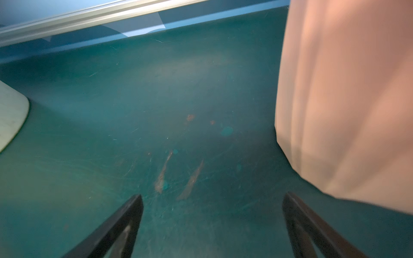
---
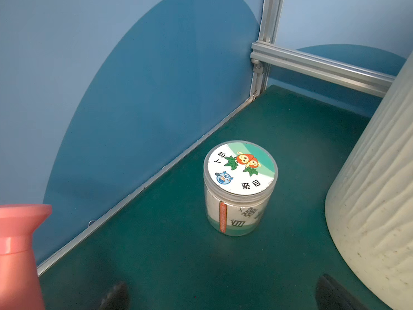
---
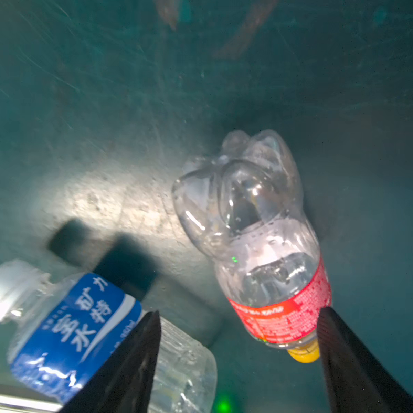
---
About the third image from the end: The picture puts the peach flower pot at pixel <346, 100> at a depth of 3.0 inches.
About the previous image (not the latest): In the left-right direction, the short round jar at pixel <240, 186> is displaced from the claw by 0.9 inches right.
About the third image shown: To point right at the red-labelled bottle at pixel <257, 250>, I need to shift 0.3 inches right and 0.8 inches up.
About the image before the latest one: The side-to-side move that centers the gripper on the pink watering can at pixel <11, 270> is 5.6 inches left.
